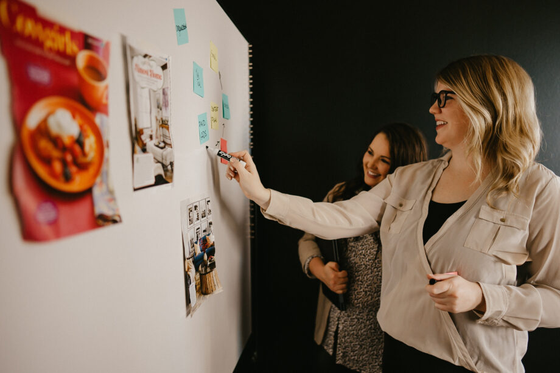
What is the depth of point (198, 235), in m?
1.000
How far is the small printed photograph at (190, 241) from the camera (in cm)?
95.6
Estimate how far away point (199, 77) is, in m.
0.990
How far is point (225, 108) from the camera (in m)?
1.300
